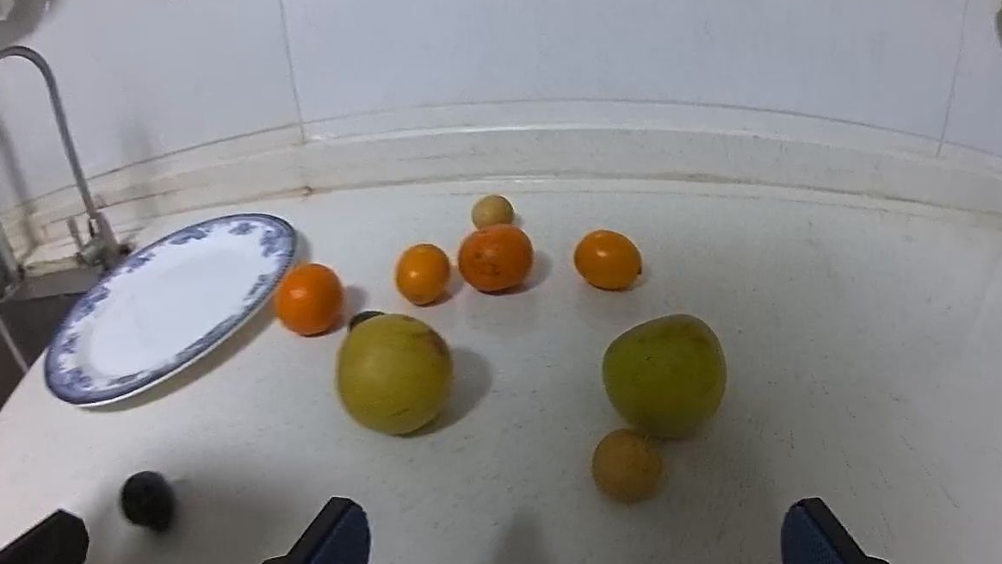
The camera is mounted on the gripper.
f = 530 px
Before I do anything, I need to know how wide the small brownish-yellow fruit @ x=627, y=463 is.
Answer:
It measures about 2.6 cm.
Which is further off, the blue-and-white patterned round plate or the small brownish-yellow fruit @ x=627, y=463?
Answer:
It would be the blue-and-white patterned round plate.
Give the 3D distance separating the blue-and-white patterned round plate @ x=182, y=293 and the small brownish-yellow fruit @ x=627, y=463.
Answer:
32.9 cm
